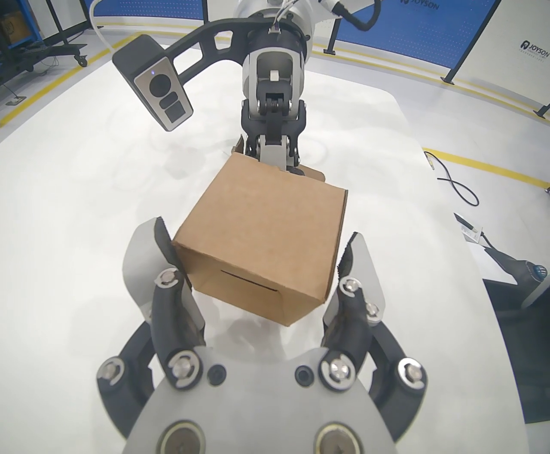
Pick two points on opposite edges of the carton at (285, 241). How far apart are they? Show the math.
Physical span ≈ 8.0 cm
Edges: (194, 206), (336, 262)
Span in pixels = √((336 - 194)² + (262 - 206)²) = 153 px
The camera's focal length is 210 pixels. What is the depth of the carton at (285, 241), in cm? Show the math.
Depth = focal length × physical span / span in pixels = 210 × 8.0 / 153 = 11.0 cm
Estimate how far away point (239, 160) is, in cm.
14.3
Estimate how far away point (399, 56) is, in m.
2.253
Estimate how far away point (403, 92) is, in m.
1.937
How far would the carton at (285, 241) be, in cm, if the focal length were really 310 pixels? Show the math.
Depth = focal length × physical span / span in pixels = 310 × 8.0 / 153 = 16.2 cm
